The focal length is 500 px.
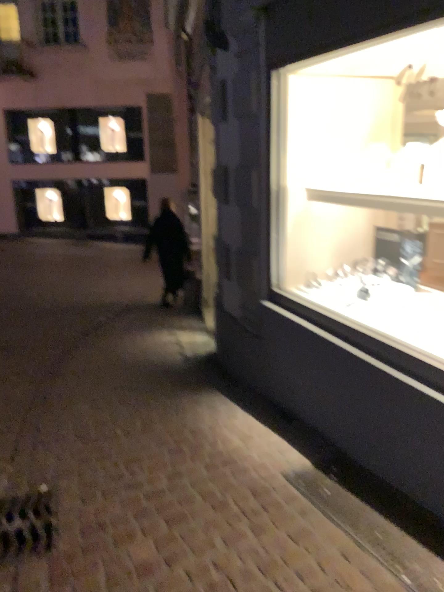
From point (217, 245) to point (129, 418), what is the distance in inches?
53.9

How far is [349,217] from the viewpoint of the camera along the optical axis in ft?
10.8

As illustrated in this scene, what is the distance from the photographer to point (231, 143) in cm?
316

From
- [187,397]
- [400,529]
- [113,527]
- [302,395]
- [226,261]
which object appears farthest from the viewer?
[226,261]

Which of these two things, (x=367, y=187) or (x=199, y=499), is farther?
(x=367, y=187)

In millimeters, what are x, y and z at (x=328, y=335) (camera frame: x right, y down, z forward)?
(536, 229, 2477)

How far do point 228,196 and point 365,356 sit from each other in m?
1.53

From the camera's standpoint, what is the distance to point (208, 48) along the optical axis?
3494 mm

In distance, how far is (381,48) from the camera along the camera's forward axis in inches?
98.2

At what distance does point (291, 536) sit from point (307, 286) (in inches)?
62.9

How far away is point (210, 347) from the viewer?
4371 millimetres

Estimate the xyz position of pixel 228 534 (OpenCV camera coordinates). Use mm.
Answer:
(29, 906, 1838)

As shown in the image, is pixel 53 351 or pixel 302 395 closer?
pixel 302 395

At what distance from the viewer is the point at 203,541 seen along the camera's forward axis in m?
1.81

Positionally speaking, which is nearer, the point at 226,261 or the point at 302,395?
the point at 302,395

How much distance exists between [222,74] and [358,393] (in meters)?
2.18

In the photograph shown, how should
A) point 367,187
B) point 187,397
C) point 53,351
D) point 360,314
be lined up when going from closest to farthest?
point 360,314
point 367,187
point 187,397
point 53,351

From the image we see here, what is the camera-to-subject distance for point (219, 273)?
11.9ft

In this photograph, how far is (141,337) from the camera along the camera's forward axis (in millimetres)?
4695

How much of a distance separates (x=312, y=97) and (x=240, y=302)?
4.48 feet

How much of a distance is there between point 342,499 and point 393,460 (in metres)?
0.28

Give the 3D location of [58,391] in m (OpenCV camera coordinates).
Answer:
(-1.13, 0.70, 3.42)

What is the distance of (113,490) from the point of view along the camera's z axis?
7.27 ft
